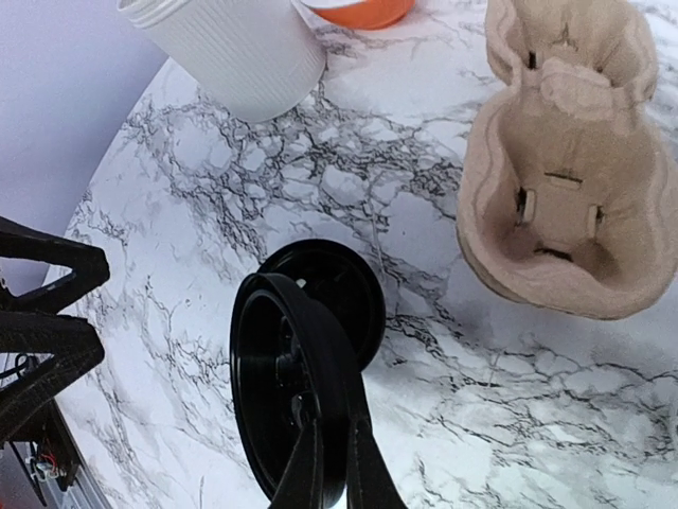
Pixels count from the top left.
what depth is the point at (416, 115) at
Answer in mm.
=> 241
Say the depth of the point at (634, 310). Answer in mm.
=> 110
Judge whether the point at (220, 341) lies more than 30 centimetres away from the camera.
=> no
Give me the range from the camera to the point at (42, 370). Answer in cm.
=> 8.9
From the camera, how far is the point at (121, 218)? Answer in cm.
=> 36.6
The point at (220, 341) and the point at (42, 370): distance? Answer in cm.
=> 16.8
